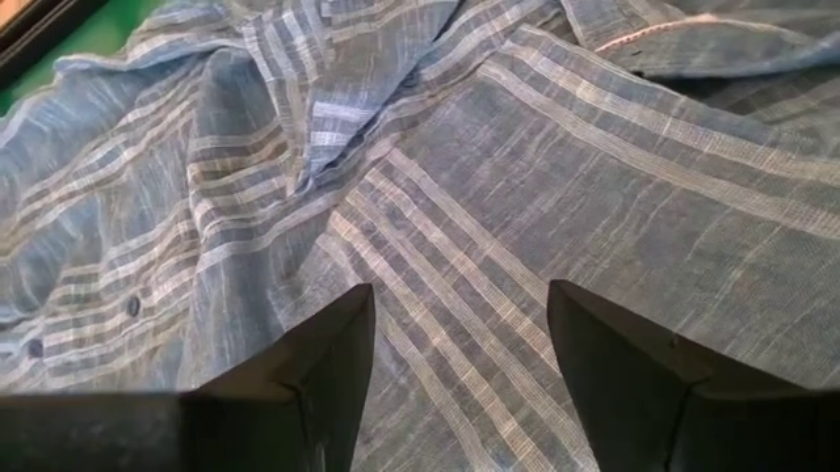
What is the distance between the camera and the cloth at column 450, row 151?
A. 0.232 m
B. 0.384 m
C. 0.635 m
D. 0.140 m
A

Are you pointing at the cloth closely enough that the miss is under 0.029 m?
A. No
B. Yes
B

